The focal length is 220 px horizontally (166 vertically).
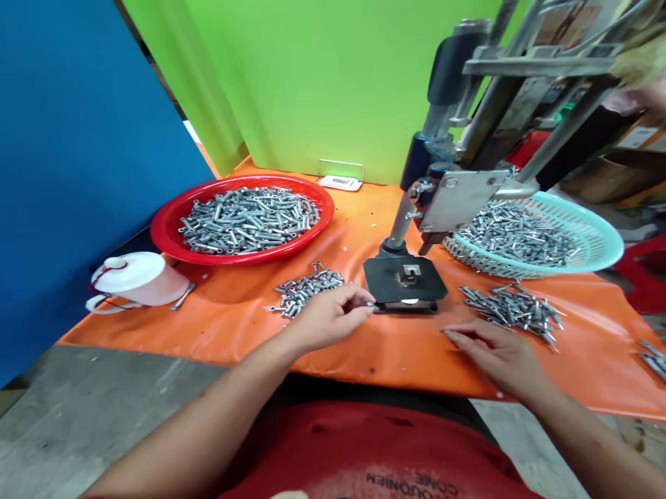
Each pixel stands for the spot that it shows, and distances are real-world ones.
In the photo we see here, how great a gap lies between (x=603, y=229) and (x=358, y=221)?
457 mm

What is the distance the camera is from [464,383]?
295 mm

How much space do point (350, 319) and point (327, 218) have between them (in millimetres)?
251

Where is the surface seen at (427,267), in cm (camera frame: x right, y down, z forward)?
(17.8, 4.5, 40.0)

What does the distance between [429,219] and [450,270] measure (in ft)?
0.885

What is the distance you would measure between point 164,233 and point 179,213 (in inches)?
3.15

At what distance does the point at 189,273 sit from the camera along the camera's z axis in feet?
1.475

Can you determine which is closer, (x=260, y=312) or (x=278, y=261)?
(x=260, y=312)

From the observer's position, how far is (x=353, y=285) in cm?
27.4

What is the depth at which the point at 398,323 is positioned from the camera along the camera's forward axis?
35.4 cm

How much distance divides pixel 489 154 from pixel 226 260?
0.369 meters

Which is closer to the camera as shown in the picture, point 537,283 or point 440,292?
point 440,292

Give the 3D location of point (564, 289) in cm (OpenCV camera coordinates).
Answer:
(43.4, 9.9, 38.7)

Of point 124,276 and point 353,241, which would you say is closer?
point 124,276

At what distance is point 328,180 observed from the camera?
0.655 m

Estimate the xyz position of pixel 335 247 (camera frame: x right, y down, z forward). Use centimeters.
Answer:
(0.6, -0.6, 47.8)

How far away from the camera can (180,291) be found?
15.36 inches

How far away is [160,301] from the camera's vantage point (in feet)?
1.211

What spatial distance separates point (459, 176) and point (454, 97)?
0.120m

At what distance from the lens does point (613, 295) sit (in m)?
0.361

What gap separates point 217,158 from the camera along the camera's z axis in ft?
2.129
